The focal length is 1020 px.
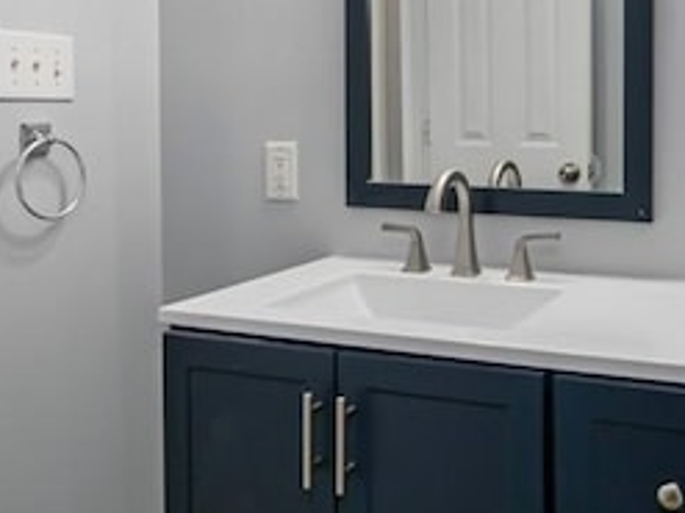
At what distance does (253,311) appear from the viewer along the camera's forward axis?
1548 mm

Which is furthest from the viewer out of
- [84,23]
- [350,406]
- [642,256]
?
[84,23]

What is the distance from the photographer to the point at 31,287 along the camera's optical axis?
1959 millimetres

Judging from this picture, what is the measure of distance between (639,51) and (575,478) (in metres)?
0.78

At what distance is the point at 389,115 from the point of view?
1.94m

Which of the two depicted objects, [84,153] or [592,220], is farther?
[84,153]

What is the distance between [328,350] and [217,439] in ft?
0.79

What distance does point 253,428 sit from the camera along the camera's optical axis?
1.52m

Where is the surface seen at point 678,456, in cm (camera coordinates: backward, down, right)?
(-118, 24, 41)

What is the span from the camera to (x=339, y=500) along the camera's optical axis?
144 cm

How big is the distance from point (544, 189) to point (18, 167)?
94 centimetres

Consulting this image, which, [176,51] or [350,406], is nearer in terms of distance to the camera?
[350,406]

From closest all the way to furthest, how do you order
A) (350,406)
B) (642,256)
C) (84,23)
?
(350,406) → (642,256) → (84,23)

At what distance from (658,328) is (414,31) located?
799 mm

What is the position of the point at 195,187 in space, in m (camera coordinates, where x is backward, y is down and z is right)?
(-2.20, -0.14, -0.30)

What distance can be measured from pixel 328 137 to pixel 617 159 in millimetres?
589

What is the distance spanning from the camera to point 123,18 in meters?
2.13

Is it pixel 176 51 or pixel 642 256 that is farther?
pixel 176 51

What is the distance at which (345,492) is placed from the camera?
1437 mm

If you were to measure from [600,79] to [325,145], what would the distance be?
0.57m

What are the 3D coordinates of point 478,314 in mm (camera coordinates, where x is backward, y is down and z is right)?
(-1711, 99, 233)

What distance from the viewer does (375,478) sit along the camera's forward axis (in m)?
1.42

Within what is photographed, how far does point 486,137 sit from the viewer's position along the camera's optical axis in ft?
6.04
